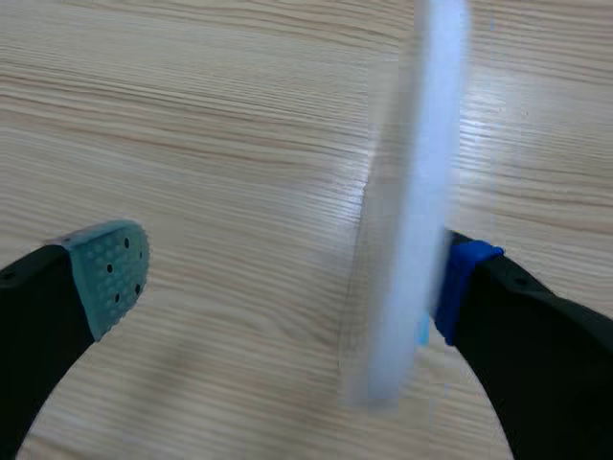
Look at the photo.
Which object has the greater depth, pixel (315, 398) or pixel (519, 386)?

pixel (315, 398)

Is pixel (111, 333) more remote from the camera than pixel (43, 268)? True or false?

true

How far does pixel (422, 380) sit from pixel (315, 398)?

5.3 cm

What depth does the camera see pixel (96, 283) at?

9.9 cm

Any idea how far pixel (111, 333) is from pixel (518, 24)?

29.4 cm

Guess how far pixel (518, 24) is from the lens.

22.1 cm

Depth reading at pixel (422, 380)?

18.2 cm

